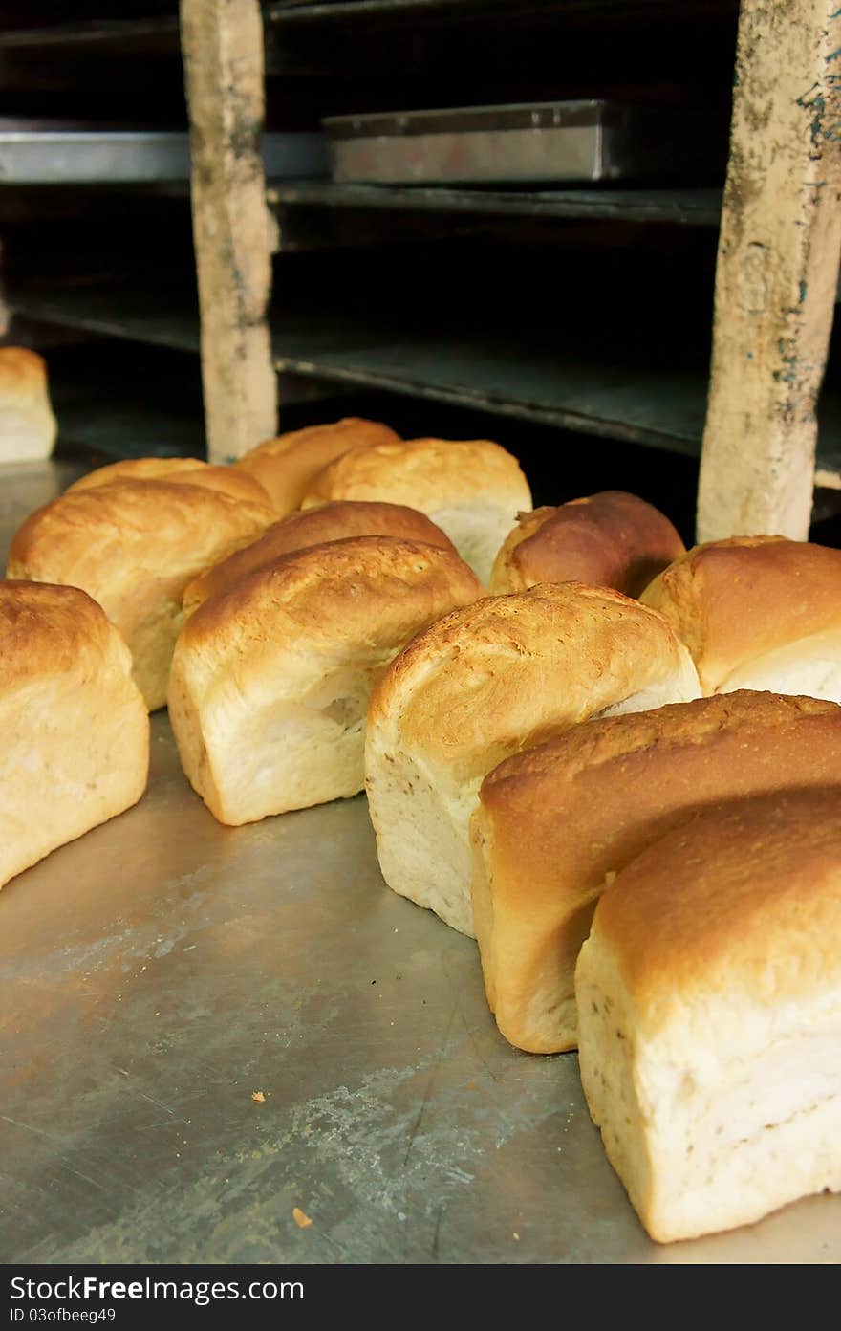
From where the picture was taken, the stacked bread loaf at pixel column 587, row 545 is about 1.060 m away.
